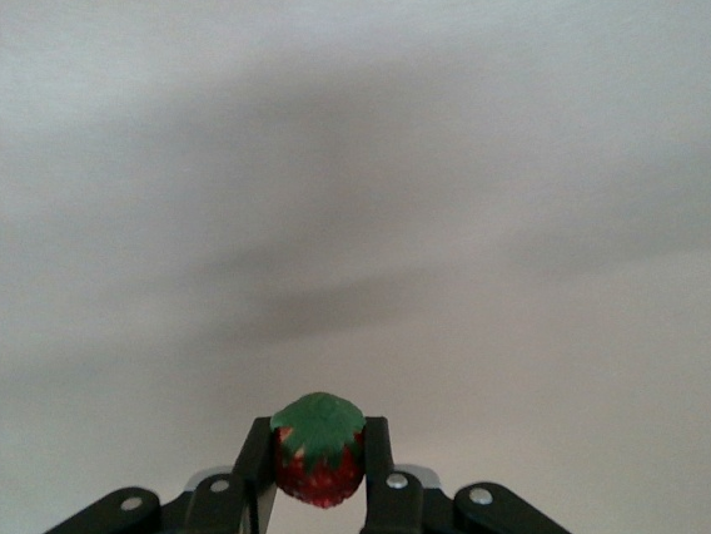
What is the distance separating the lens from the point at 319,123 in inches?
9.44

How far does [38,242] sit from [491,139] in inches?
10.51

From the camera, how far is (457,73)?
0.733 ft

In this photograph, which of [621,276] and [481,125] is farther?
[621,276]

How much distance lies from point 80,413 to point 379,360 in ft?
0.746

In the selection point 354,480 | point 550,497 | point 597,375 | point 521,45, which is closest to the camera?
point 354,480

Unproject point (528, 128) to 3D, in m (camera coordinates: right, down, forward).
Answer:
(0.083, -0.066, 0.232)

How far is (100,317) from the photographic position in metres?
0.310

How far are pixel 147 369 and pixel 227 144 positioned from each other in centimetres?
17.0

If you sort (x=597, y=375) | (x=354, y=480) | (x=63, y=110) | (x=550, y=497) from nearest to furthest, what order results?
(x=354, y=480) → (x=63, y=110) → (x=597, y=375) → (x=550, y=497)

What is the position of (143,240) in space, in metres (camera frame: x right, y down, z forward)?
(-0.123, -0.016, 0.280)

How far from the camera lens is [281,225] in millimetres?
267

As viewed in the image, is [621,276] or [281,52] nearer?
[281,52]

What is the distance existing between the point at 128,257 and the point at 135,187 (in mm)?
46

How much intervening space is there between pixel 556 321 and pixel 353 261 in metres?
0.122

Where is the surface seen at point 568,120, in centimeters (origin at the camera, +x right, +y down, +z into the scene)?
(10.1, -6.9, 22.8)

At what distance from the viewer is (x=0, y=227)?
286mm

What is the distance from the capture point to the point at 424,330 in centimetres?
29.0

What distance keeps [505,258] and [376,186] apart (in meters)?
0.081

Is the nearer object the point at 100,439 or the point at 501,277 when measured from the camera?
the point at 501,277

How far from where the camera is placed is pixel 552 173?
24.0 centimetres

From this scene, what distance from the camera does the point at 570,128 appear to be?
0.754 feet

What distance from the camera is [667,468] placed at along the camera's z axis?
1.053 ft
